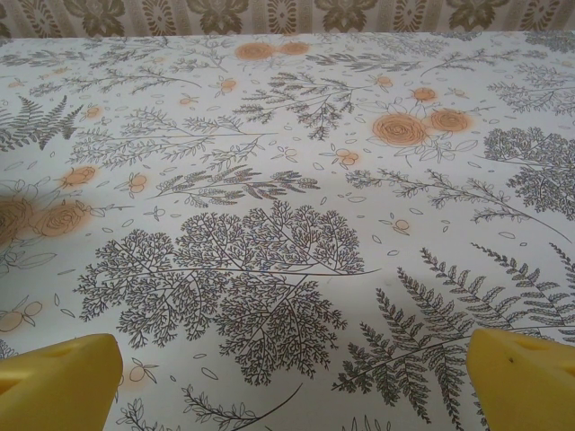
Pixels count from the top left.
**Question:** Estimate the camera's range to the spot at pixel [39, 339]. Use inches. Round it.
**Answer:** Approx. 7 in

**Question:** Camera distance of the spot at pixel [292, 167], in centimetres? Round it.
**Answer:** Approx. 24 cm

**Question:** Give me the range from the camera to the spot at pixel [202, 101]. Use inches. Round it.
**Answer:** Approx. 12 in

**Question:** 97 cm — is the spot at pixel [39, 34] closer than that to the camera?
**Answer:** Yes

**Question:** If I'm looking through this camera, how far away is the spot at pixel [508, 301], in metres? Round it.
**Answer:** Approx. 0.17 m

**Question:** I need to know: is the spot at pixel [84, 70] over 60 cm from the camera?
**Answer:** No

